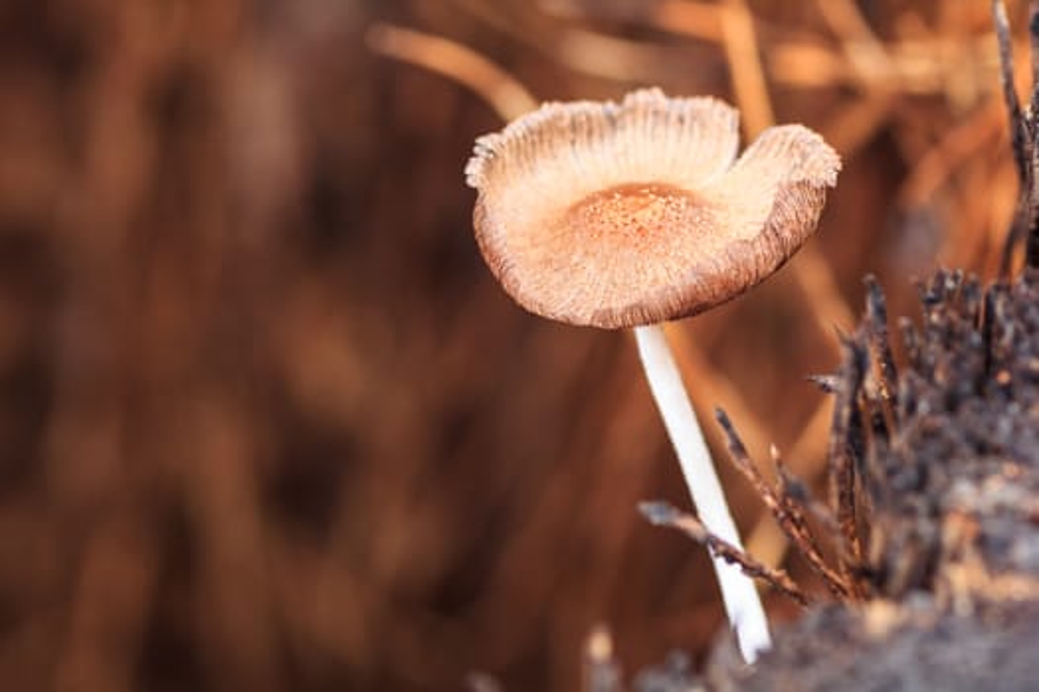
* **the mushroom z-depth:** 18.9 centimetres.
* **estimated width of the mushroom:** 3.1 centimetres.
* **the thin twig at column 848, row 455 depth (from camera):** 17.9 centimetres.
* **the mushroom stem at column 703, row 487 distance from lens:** 18.9 centimetres.
